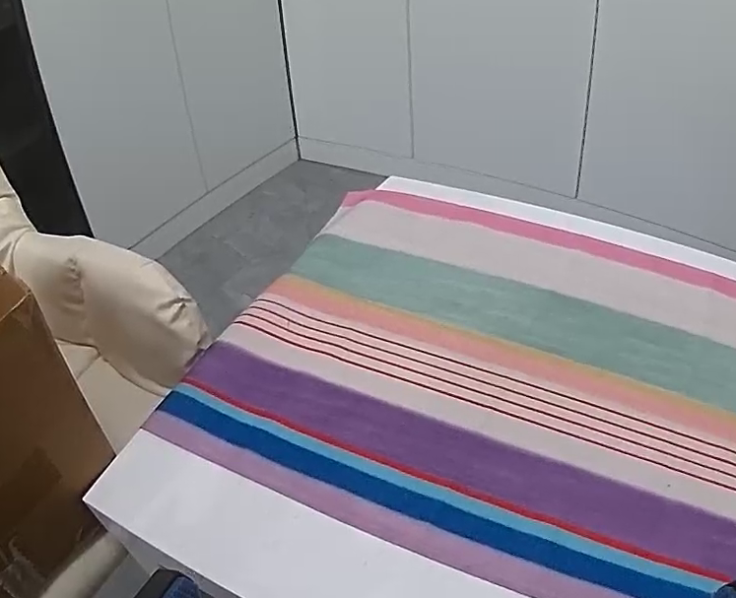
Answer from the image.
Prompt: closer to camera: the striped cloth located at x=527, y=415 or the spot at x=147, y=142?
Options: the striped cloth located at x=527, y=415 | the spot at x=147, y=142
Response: the striped cloth located at x=527, y=415

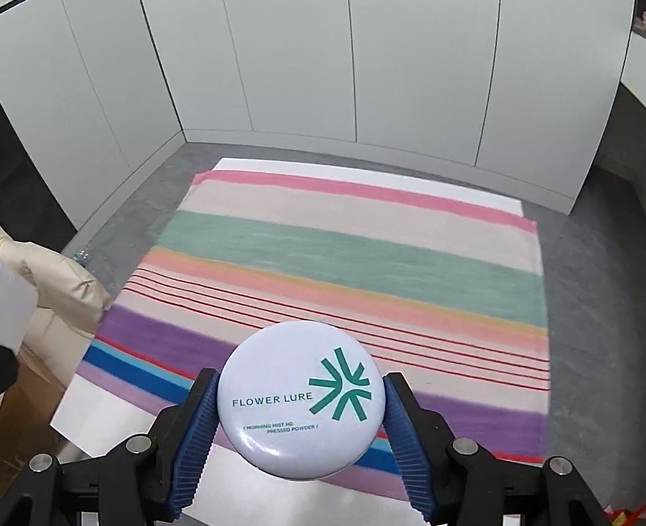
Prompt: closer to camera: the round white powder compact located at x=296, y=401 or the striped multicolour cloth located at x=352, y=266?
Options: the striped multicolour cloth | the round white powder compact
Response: the round white powder compact

